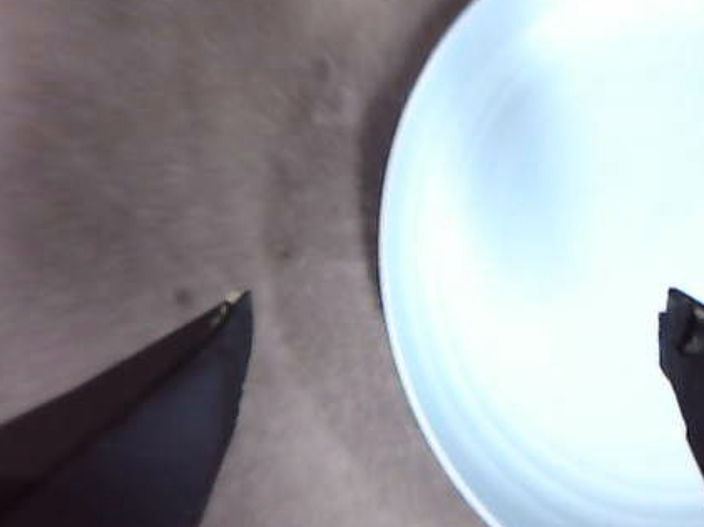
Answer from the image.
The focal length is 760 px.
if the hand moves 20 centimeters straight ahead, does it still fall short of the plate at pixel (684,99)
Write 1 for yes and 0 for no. 0
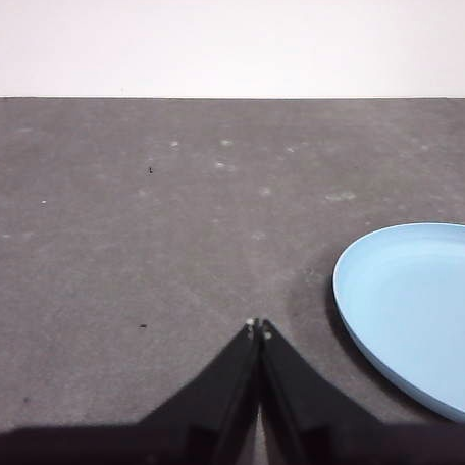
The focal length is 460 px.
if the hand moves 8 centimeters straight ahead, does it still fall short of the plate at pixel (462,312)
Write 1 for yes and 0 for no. 1
